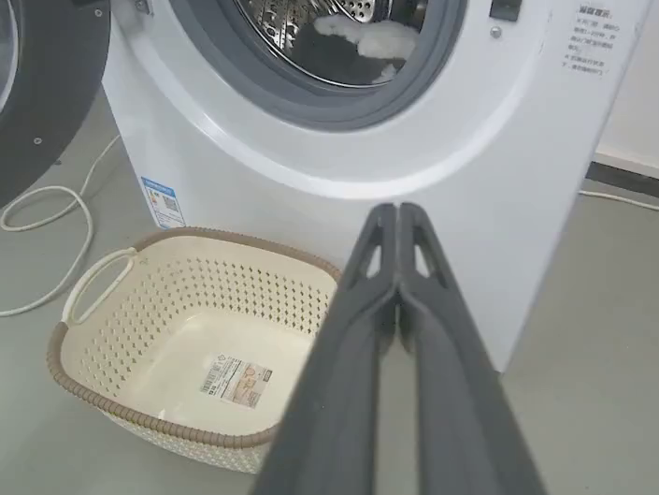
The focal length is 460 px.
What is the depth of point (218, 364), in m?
0.623
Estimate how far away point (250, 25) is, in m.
0.576
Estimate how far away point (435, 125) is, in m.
0.450
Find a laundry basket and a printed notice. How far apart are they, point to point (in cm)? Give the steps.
Laundry basket: at (179, 355), depth ≈ 63.3 cm
Printed notice: at (236, 378), depth ≈ 60.9 cm
Offset across the image ≈ 9.2 cm
Depth offset = 63.3 - 60.9 = 2.4 cm
Distance = sqrt(offset across the image^2 + depth offset^2) = sqrt(9.2^2 + 2.4^2) = 9.5 cm
